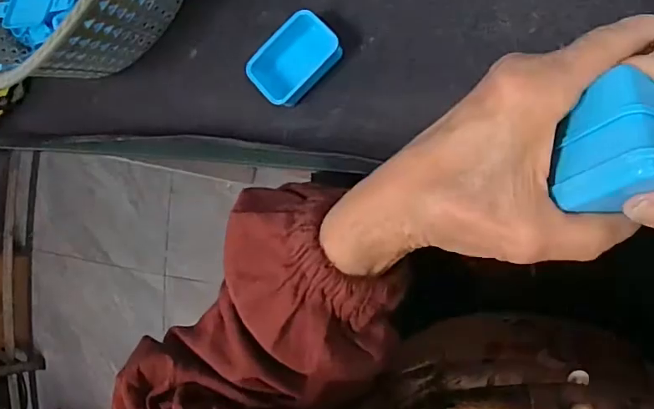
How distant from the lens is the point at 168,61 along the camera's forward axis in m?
0.384

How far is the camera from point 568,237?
0.168 m

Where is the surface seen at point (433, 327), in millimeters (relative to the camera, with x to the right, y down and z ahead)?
(76, 89, 360)

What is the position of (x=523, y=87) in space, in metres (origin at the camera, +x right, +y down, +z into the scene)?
(0.064, -0.040, 0.157)

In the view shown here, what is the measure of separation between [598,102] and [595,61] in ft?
0.049

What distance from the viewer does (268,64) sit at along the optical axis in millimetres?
322

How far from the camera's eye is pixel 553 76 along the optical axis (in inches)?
6.12

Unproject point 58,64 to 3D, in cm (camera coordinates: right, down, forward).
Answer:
(-20.5, -10.3, 33.4)

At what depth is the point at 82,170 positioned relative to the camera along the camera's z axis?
1.454 meters

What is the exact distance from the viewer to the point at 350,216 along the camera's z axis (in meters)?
0.207

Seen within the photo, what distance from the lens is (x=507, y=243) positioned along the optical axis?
0.560 feet

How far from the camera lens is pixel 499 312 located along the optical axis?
348 mm

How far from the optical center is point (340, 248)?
8.27 inches
